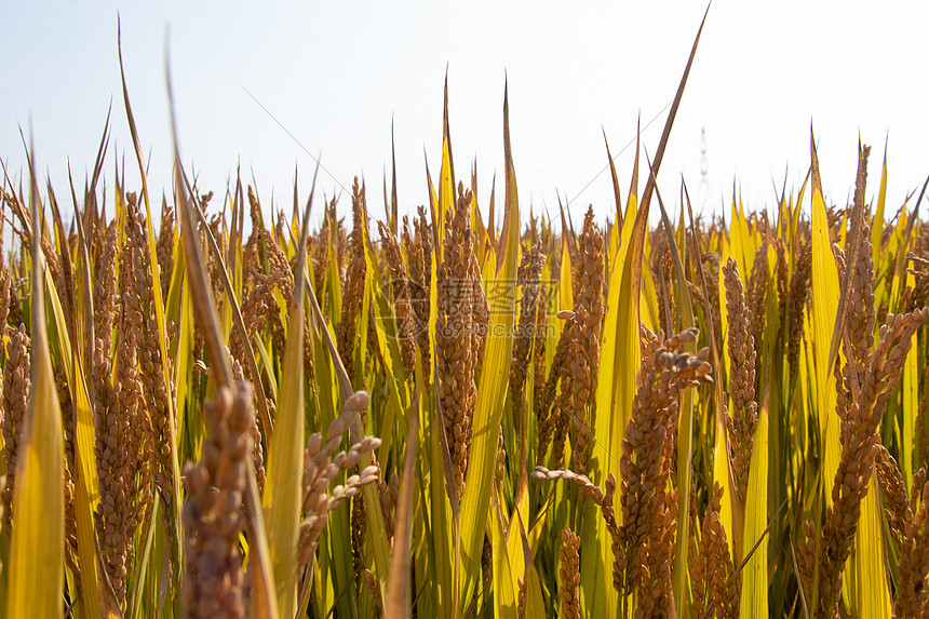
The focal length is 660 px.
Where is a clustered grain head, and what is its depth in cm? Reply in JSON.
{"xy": [459, 334], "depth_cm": 31.2}
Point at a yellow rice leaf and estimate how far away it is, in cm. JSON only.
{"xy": [161, 326], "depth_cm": 33.7}
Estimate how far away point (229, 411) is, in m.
0.152
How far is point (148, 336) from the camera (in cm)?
32.7
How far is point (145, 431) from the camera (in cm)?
33.0
